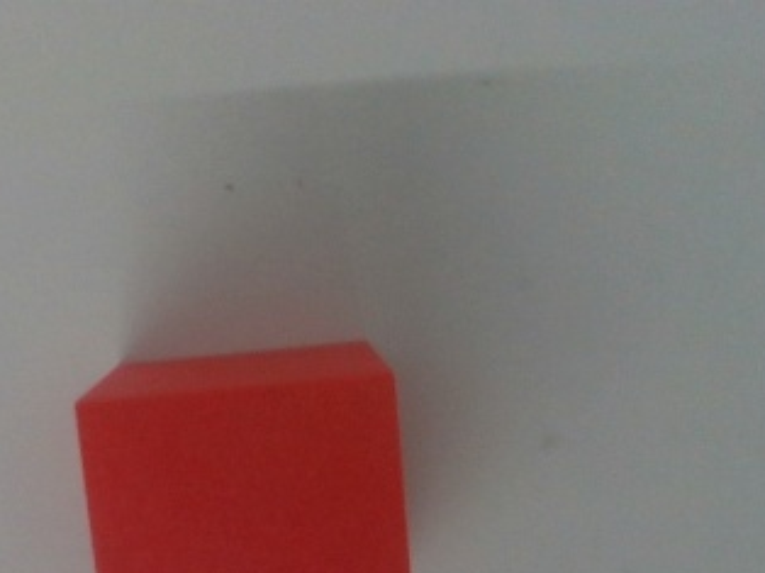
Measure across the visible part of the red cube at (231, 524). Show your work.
Real size ≈ 4.7 cm
Edge pixels: (92, 537), (403, 509)
Size in the image = √((403 - 92)² + (537 - 509)²) = 312 px
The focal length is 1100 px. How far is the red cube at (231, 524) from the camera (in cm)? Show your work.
Distance = focal length · real size / size in the image = 1100 · 4.7 / 312 = 16.6 cm
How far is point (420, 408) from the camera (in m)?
0.217
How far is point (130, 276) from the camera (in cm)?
21.4
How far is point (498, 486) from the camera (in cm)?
21.9
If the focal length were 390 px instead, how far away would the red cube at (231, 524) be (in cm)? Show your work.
Distance = focal length · real size / size in the image = 390 · 4.7 / 312 = 5.9 cm
